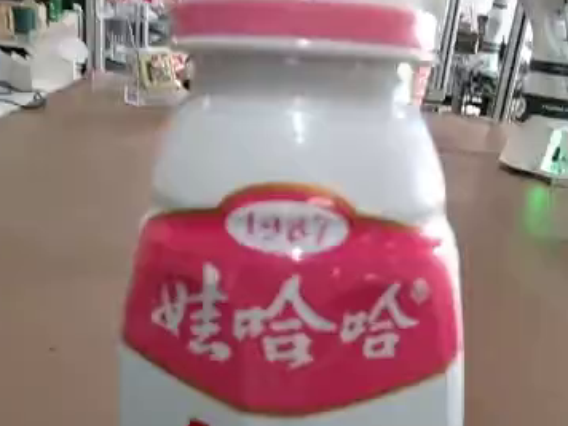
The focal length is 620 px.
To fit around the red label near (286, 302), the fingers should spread 0.029 metres.
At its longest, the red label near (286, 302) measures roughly 0.046 metres.
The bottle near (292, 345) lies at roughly 0.079 metres from the camera.
